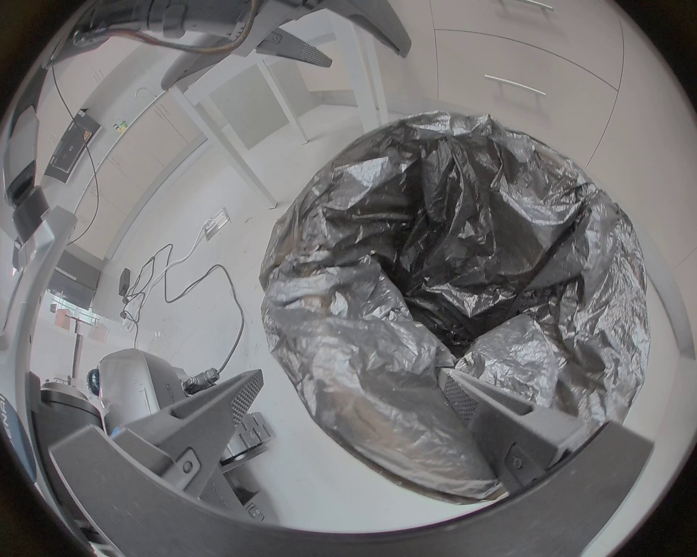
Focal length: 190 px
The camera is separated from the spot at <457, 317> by 168 mm.
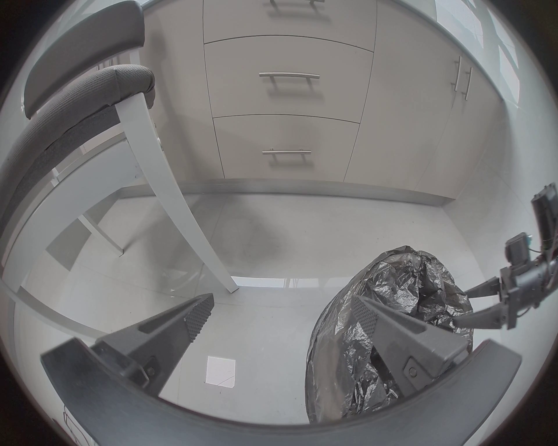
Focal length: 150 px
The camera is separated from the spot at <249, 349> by 281 mm.
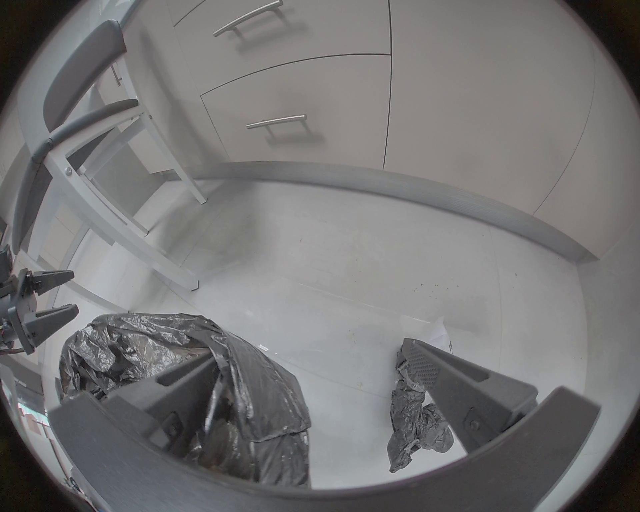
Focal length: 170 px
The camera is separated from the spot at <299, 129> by 324 mm.
